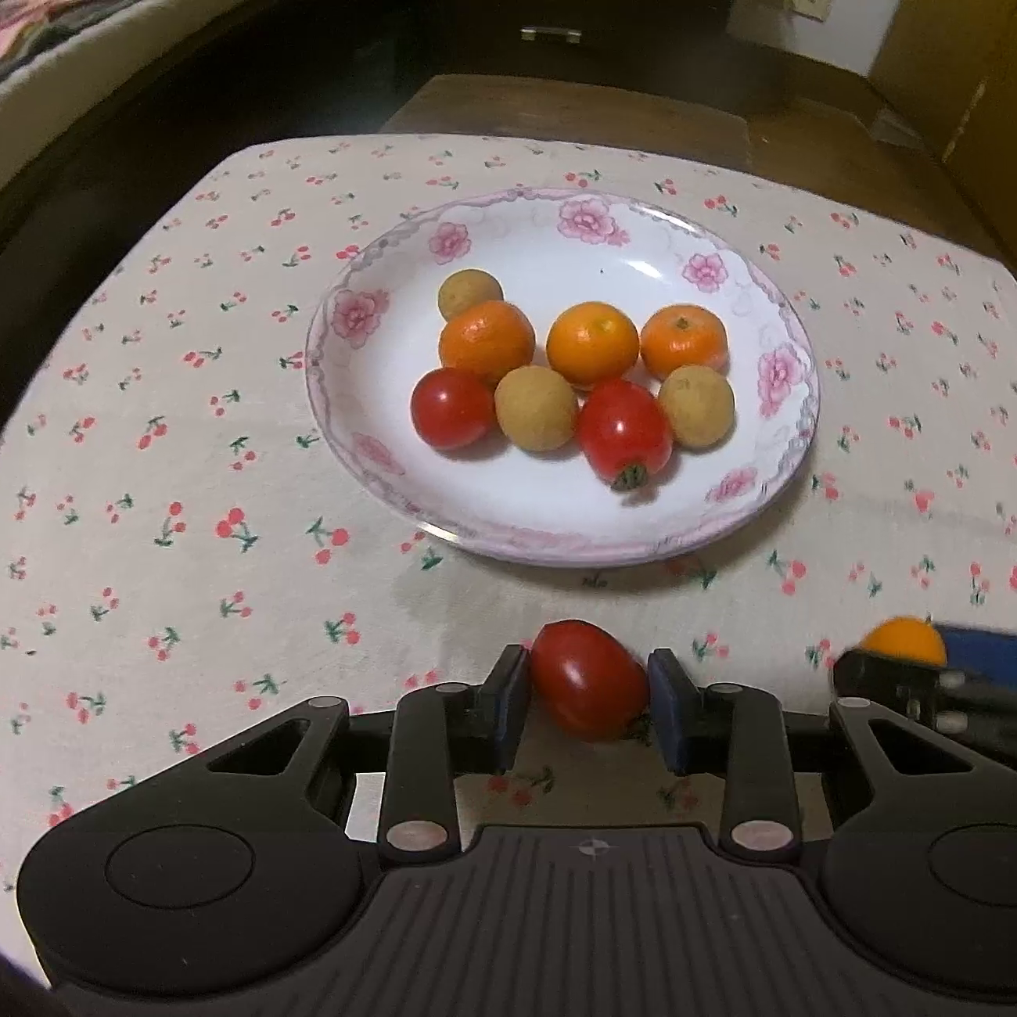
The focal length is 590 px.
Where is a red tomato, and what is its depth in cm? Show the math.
Pixel: (453, 404)
Edge pixels: (410, 412), (493, 403)
Size in the image = sqrt((493 - 410)^2 + (412 - 403)^2) = 83 px
Real size: about 2.7 cm
Distance from the camera = focal length * real size / size in the image = 590 * 2.7 / 83 = 19.2 cm
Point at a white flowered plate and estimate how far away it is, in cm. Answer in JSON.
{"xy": [557, 249], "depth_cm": 24.6}
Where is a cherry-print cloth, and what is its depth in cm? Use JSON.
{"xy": [179, 569], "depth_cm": 17.2}
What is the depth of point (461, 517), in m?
0.169
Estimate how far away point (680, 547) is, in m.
0.161
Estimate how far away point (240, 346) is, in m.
0.217
